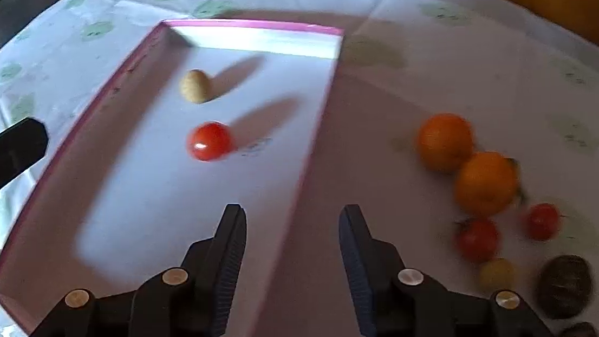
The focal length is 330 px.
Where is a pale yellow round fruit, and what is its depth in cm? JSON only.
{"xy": [196, 86], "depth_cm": 25.2}
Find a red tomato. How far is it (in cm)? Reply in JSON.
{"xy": [210, 141], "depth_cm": 22.3}
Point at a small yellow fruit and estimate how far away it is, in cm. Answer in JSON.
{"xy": [497, 275], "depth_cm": 14.7}
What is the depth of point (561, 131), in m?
0.223
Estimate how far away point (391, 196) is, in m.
0.205
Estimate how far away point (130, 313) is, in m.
0.065
